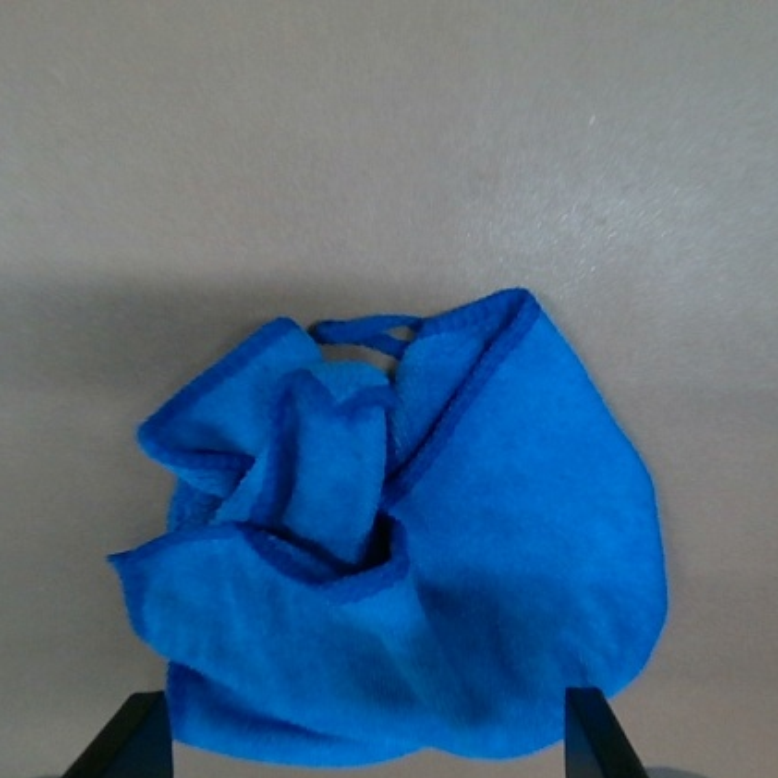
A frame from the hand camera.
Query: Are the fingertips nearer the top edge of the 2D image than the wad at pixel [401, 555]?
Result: No.
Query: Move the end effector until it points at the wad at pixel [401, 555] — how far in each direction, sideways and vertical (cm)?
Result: 0.8 cm to the right, then 3.3 cm up.
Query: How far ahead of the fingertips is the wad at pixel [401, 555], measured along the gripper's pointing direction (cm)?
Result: 1.1 cm.
